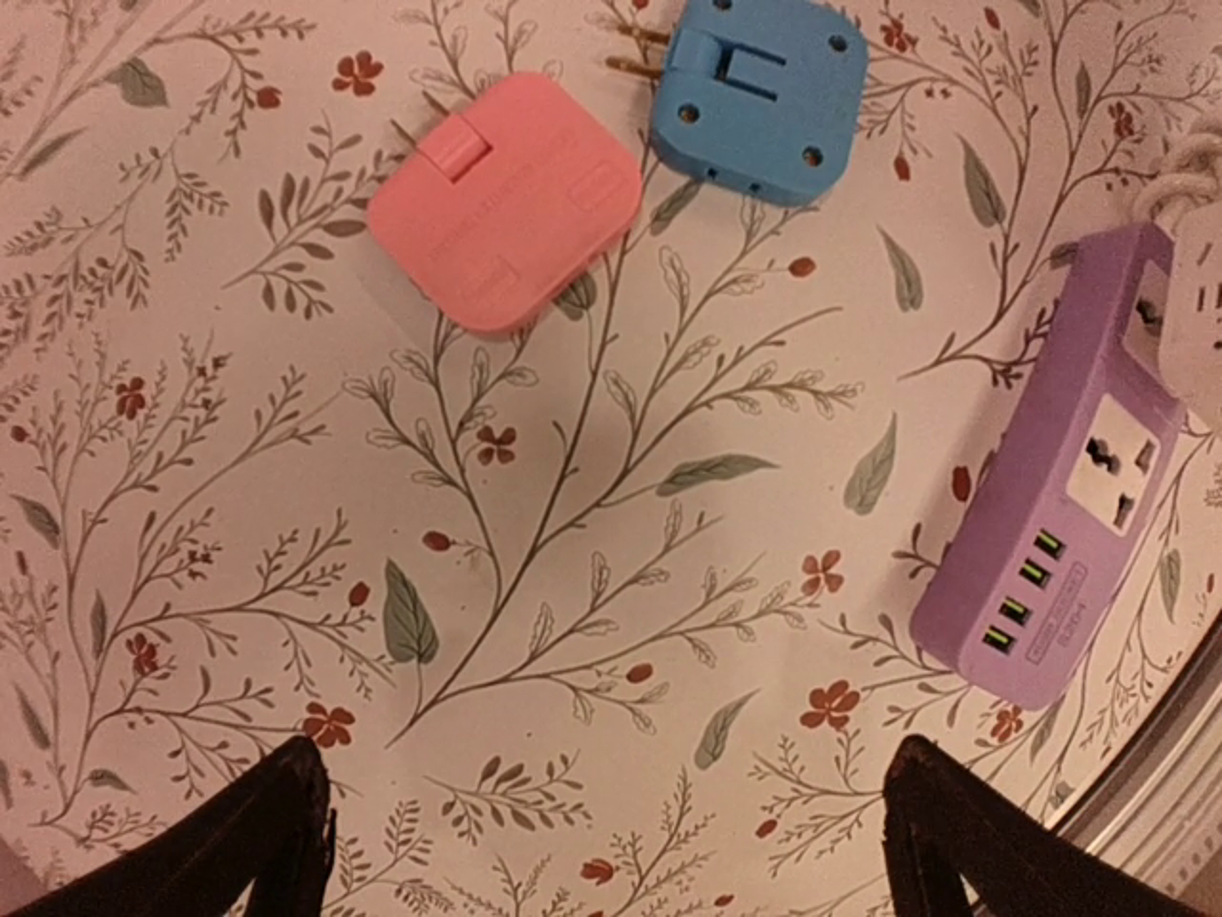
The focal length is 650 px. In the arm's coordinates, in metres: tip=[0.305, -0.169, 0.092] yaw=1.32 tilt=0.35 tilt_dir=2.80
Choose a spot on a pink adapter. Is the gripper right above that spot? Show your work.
Pink adapter: at (520, 190)
Where the gripper would land: (597, 602)
Error right in the picture ≈ -0.020 m
Error up in the picture ≈ 0.114 m
Picture right, in the arm's axes = (cos(yaw), sin(yaw)) = (cos(1.32), sin(1.32)) = (0.248, 0.969)
Picture up, in the arm's axes = (-sin(yaw), cos(yaw)) = (-0.969, 0.248)
Move = error right · picture right + error up · picture up = -0.020 · (0.248, 0.969) + 0.114 · (-0.969, 0.248) = (-0.115, 0.009) m
Goal = tip + move = (0.305, -0.169) + (-0.115, 0.009) = (0.190, -0.160) m
Length of the move = √((-0.115)² + 0.009²) = 0.115 m
Lined up (within 0.02 m)? 0.115 ≥ 0.02, so no
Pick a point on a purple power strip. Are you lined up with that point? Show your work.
Purple power strip: at (1012, 610)
Where the gripper would land: (597, 602)
Error right in the picture ≈ 0.118 m
Error up in the picture ≈ 0.001 m
Picture right, in the arm's axes = (cos(yaw), sin(yaw)) = (cos(1.32), sin(1.32)) = (0.248, 0.969)
Picture up, in the arm's axes = (-sin(yaw), cos(yaw)) = (-0.969, 0.248)
Move = error right · picture right + error up · picture up = 0.118 · (0.248, 0.969) + 0.001 · (-0.969, 0.248) = (0.028, 0.115) m
Goal = tip + move = (0.305, -0.169) + (0.028, 0.115) = (0.333, -0.054) m
Length of the move = √(0.028² + 0.115²) = 0.118 m
Lined up (within 0.02 m)? 0.118 ≥ 0.02, so no
